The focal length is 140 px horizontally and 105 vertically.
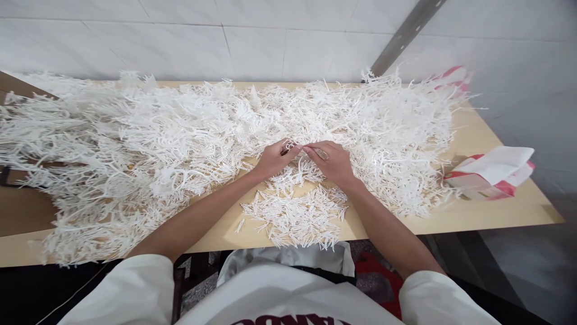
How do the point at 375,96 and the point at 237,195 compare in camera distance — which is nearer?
the point at 237,195

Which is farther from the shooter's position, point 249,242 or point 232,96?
point 232,96

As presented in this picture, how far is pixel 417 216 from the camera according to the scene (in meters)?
0.325

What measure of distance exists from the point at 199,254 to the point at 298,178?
880 mm

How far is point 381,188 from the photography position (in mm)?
345

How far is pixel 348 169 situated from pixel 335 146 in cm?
6.5

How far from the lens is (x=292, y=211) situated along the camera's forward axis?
1.004 ft

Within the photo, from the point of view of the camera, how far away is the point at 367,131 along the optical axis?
361 millimetres

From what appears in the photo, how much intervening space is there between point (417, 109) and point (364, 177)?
9.69 inches

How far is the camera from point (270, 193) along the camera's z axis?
1.068ft

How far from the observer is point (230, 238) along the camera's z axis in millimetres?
285

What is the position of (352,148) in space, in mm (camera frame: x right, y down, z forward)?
(182, -49, 368)

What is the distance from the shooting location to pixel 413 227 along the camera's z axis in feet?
1.043

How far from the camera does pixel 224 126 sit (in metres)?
0.305

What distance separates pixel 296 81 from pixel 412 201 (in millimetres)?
570

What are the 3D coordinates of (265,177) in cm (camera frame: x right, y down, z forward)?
(-3.4, 4.1, 29.2)

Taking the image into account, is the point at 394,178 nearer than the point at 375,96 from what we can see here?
Yes

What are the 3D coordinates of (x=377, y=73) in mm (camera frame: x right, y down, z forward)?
(311, -385, 466)

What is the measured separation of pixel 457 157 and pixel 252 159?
22.61 inches

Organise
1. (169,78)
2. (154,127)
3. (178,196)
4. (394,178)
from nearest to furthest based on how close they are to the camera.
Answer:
(154,127) < (178,196) < (394,178) < (169,78)

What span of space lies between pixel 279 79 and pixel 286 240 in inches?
23.83

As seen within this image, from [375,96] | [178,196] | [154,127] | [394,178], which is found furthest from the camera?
[375,96]

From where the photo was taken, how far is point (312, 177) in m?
0.331
